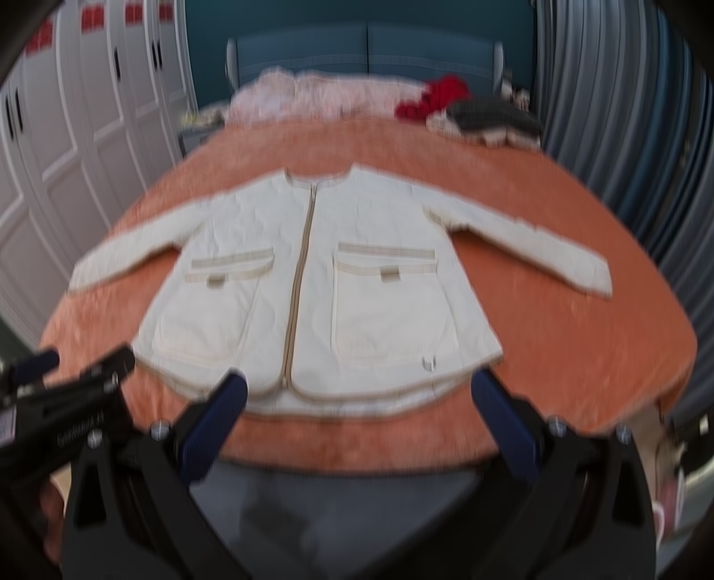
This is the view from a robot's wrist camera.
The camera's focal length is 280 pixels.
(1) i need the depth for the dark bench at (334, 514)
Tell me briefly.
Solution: It's 0.21 m away.
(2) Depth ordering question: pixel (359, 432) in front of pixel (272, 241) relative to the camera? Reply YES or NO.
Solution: YES
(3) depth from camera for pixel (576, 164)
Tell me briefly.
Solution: Roughly 1.12 m.
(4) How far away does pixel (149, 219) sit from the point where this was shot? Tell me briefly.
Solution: The depth is 0.59 m.
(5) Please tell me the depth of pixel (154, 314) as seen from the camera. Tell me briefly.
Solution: Estimated at 0.34 m.
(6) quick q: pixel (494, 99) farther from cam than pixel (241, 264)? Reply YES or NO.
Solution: YES
